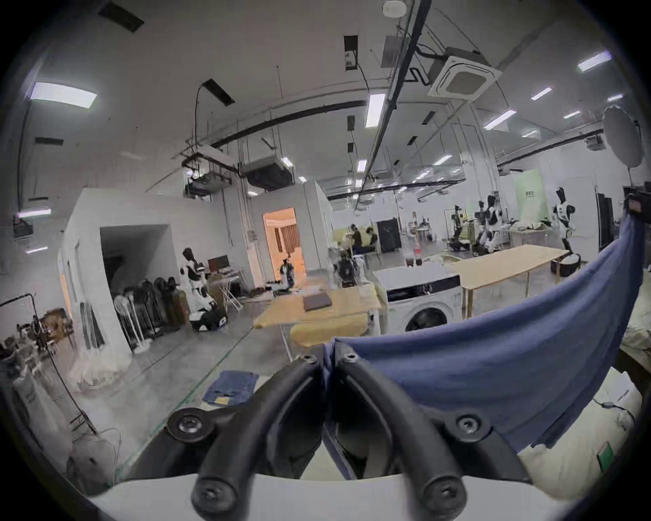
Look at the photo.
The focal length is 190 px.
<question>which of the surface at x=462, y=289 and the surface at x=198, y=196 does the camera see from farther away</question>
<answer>the surface at x=198, y=196</answer>
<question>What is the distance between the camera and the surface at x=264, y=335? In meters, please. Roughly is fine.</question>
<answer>2.7 metres</answer>
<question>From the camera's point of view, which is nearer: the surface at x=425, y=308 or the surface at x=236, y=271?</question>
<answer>the surface at x=425, y=308</answer>
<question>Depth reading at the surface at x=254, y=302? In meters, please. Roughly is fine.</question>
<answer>4.5 metres</answer>
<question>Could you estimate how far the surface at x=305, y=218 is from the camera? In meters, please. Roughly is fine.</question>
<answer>6.1 metres</answer>
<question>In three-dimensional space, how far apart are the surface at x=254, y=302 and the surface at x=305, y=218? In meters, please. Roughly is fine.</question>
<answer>3.1 metres</answer>
